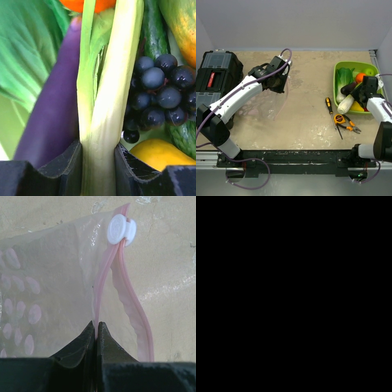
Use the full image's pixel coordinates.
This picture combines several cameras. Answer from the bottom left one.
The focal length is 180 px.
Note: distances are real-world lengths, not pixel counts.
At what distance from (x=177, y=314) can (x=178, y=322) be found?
1.8 centimetres

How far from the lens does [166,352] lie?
35.6 centimetres

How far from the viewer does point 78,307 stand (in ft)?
1.114

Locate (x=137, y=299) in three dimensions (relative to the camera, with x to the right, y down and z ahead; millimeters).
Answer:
(75, 10, 325)

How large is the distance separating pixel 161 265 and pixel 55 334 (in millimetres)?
238

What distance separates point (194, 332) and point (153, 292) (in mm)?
126

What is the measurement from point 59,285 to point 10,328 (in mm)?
122

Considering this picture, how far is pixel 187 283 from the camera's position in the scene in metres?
0.317

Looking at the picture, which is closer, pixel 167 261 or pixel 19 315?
pixel 167 261

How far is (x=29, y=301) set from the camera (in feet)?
1.084

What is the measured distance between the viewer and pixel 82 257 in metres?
0.318

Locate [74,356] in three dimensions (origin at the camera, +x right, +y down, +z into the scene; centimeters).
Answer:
(-1.0, 2.7, 7.7)

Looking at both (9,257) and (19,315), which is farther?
(19,315)

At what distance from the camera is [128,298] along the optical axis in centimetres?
32.8

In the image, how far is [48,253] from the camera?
31.0cm

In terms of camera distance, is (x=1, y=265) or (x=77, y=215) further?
(x=1, y=265)

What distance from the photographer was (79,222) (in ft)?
0.962

